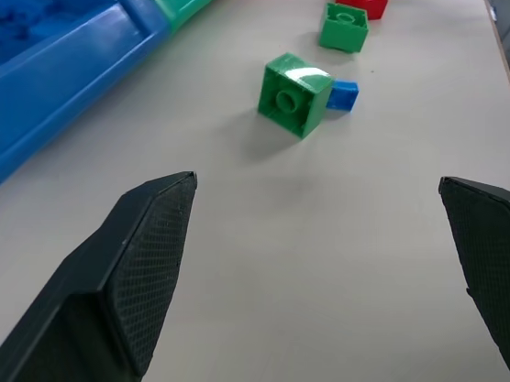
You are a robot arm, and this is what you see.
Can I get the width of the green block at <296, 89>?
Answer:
3.7 centimeters.
